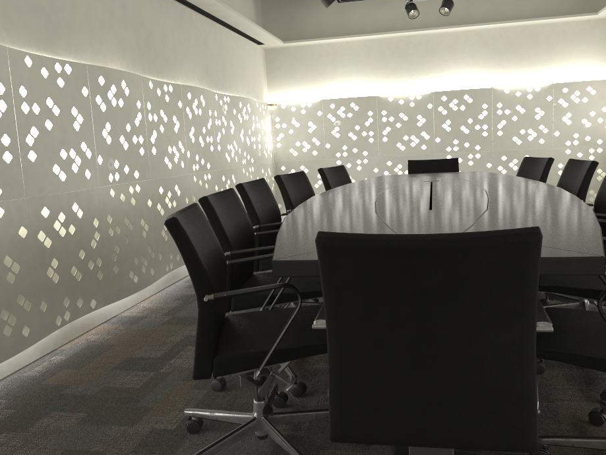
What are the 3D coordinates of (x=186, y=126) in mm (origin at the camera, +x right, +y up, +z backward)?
(-856, 747, -4326)

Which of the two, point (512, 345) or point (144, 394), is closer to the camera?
point (512, 345)

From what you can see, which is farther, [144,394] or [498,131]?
[498,131]

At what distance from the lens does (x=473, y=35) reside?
611 centimetres

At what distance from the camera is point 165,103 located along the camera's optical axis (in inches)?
158

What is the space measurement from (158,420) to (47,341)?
107cm

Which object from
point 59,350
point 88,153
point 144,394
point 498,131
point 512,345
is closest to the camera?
point 512,345

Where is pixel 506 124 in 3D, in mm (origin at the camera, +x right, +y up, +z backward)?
(2107, 1064, -6039)

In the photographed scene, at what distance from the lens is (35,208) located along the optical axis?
2666 millimetres

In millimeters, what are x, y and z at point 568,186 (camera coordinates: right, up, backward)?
(1579, 245, -3455)

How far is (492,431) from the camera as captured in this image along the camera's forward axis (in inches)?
44.8

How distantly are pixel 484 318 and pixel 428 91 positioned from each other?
5533mm

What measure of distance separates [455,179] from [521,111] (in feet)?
9.36

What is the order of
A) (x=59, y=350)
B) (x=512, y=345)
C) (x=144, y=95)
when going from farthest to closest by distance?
1. (x=144, y=95)
2. (x=59, y=350)
3. (x=512, y=345)

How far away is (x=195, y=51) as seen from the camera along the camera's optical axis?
4673mm

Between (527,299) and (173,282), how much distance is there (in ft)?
11.1

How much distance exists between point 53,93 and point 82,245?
0.76 metres

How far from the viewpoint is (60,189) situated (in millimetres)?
2826

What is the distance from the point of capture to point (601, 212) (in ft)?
9.39

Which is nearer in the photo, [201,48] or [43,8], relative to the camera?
[43,8]

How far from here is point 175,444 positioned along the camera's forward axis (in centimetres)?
187

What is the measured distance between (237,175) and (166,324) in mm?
2391

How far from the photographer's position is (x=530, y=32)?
599 cm
